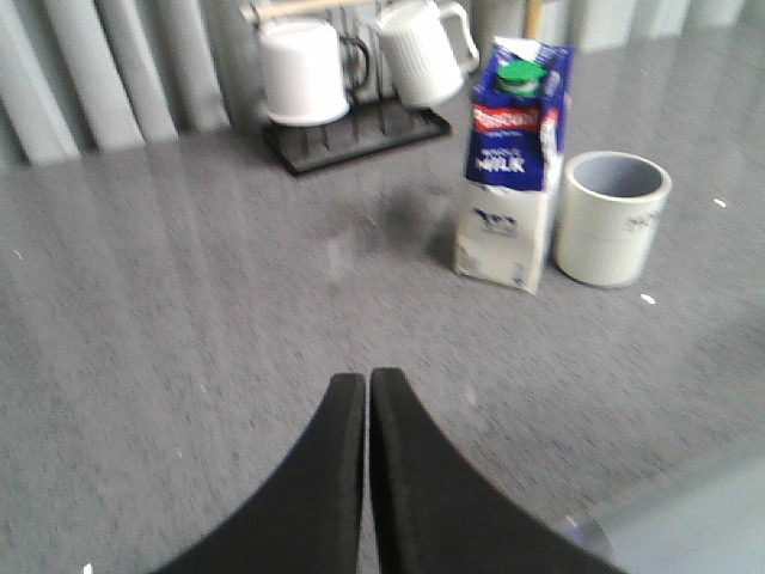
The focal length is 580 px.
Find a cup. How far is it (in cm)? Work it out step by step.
Pixel: (610, 250)
Edges: (583, 281), (626, 154)
Size in the image = sqrt((626 - 583)^2 + (281 - 154)^2) = 134 px
Actual size ≈ 12.1 cm
Distance from the camera = focal length * actual size / size in the image = 580 * 12.1 / 134 = 52.4 cm
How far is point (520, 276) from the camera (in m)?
0.533
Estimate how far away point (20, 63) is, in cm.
68.5
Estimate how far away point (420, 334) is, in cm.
50.5
